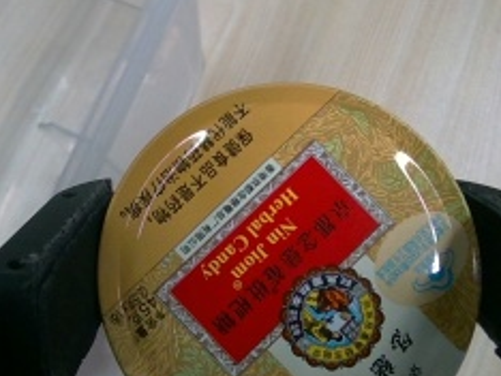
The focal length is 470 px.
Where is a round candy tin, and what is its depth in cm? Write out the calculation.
Position in the image: (287, 272)
Edge pixels: (101, 258), (476, 258)
Span in pixels = 476 - 101 = 375 px
True span ≈ 6.5 cm
Distance from the camera = focal length · true span / span in pixels = 470 · 6.5 / 375 = 8.1 cm
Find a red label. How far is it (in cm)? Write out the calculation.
Position in the image: (305, 229)
Edge pixels: (204, 327), (343, 191)
Span in pixels = √((343 - 204)² + (327 - 191)²) = 194 px
True span ≈ 3.3 cm
Distance from the camera = focal length · true span / span in pixels = 470 · 3.3 / 194 = 8.0 cm
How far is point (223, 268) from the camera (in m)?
0.079
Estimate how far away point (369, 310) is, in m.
0.078
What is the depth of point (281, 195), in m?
0.080
